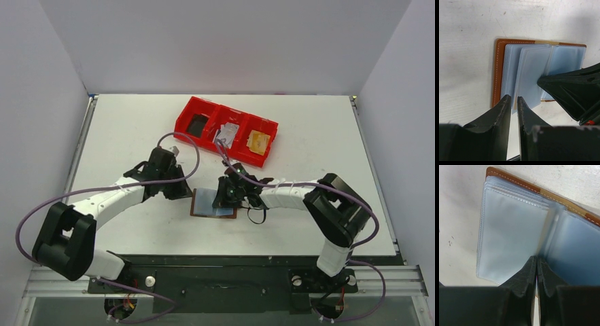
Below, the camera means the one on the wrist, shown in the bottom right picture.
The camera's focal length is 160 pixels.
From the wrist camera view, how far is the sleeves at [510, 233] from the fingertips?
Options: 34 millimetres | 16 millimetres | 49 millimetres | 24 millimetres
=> 34 millimetres
